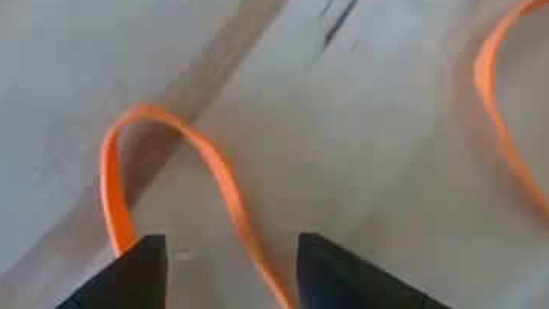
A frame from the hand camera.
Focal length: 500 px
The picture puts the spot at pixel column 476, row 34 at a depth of 4.7 inches.
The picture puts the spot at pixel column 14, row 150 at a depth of 4.1 inches.
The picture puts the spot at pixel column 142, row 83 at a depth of 4.3 inches.
